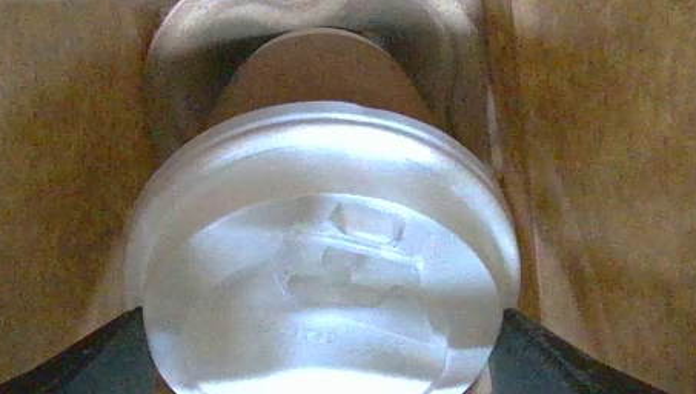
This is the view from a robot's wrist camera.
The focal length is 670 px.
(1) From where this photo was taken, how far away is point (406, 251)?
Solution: 0.115 metres.
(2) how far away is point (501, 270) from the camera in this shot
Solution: 0.120 metres.
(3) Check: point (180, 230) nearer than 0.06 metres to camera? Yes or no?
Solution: No.
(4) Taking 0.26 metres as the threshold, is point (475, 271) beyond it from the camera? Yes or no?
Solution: No.
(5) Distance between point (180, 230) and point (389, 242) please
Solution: 0.035 metres.
